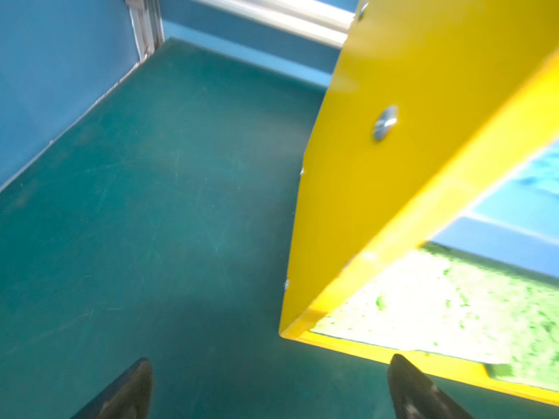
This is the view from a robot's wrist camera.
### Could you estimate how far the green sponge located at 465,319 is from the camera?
It's roughly 0.17 m from the lens.

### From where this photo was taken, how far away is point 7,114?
0.22 m or so.

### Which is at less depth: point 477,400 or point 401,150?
Point 401,150 is nearer the lens.

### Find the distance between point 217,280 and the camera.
Its depth is about 0.18 m.

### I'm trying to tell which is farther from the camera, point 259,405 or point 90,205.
Point 90,205, I'd say.

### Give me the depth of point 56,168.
Depth: 0.20 m.

